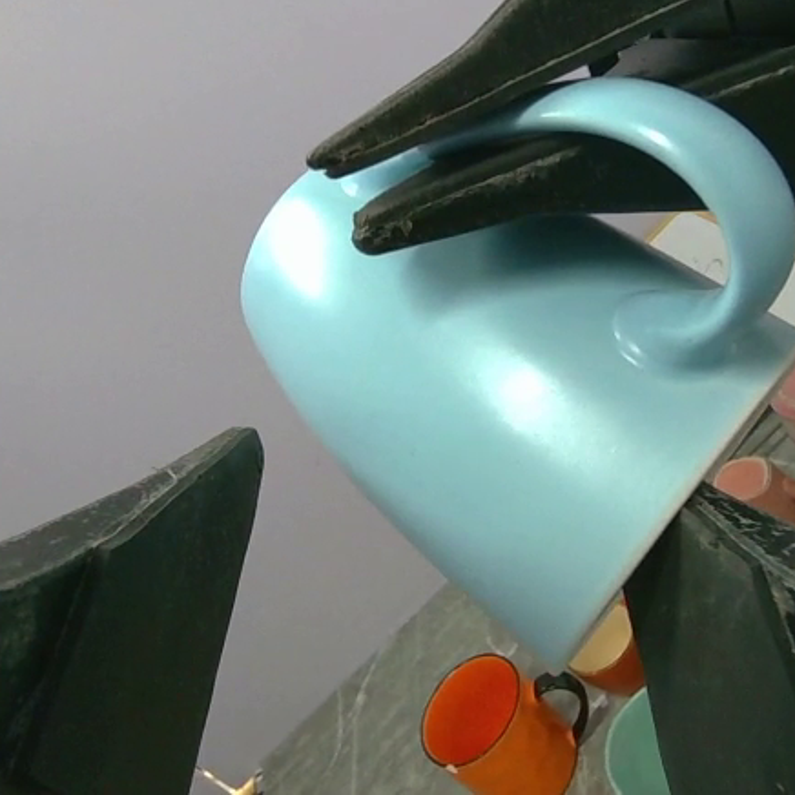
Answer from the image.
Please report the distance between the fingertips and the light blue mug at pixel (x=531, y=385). 0.042 m
